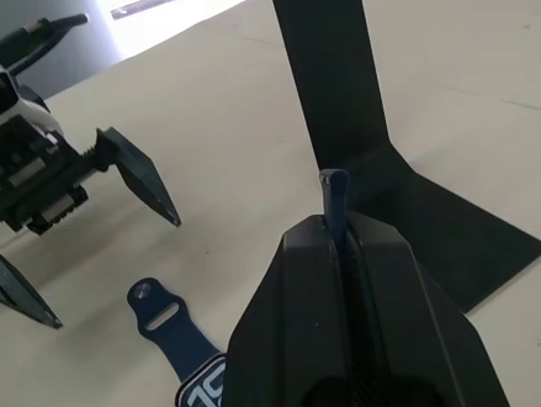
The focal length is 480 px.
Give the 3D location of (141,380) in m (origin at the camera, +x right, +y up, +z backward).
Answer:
(-0.063, -0.086, -0.241)

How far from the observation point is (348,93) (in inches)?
10.81

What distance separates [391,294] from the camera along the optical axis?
6.7cm

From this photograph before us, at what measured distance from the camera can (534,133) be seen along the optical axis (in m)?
0.298

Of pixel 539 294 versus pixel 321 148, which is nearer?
pixel 539 294

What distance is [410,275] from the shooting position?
0.231ft

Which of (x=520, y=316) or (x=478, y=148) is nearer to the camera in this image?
(x=520, y=316)

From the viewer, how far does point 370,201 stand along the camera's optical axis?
11.42 inches

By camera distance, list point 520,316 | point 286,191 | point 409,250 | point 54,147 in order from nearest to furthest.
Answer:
1. point 409,250
2. point 520,316
3. point 54,147
4. point 286,191

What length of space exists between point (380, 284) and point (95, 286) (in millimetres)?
272

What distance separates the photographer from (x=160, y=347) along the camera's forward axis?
252 mm

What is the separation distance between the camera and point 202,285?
0.279 m

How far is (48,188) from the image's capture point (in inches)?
10.52

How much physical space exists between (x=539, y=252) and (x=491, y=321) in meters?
0.046

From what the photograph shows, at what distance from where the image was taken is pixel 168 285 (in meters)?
0.287

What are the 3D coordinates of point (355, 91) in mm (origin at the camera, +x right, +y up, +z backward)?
(49, 64, -276)

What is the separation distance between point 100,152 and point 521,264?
0.231 m

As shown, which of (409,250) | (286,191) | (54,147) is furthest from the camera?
(286,191)

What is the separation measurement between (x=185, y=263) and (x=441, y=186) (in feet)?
0.521

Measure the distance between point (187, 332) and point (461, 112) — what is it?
0.237 metres

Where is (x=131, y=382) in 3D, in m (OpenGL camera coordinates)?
(-0.068, -0.087, -0.242)

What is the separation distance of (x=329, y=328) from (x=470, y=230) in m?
0.209

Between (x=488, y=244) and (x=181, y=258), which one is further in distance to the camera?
(x=181, y=258)
